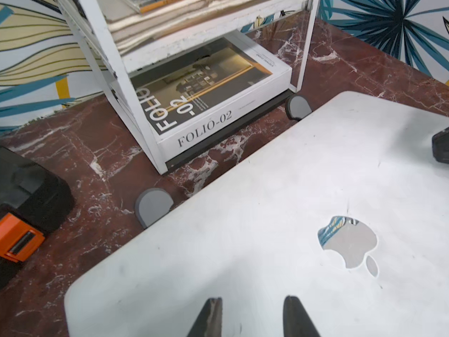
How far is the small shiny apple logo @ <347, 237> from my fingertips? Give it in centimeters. 9.2
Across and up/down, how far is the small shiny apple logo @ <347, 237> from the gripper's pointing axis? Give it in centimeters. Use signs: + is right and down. 6.5, 2.2
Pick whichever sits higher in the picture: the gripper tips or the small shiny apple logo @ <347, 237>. the small shiny apple logo @ <347, 237>
